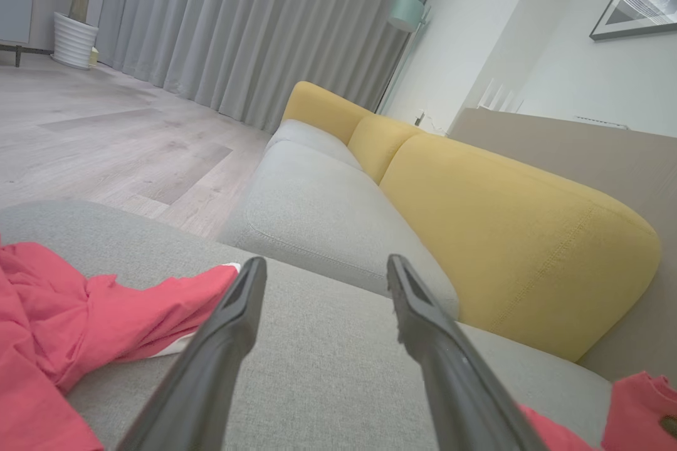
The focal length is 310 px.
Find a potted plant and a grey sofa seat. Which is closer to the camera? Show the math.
Potted plant: at (74, 33), depth ~ 240.9 cm
Grey sofa seat: at (331, 386), depth ~ 27.0 cm
Compare the depths: 27.0 < 240.9
Answer: grey sofa seat
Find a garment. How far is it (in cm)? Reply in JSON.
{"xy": [27, 323], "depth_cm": 17.8}
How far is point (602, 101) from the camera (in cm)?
123.0
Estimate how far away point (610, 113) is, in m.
1.175
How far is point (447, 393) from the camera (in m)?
0.063
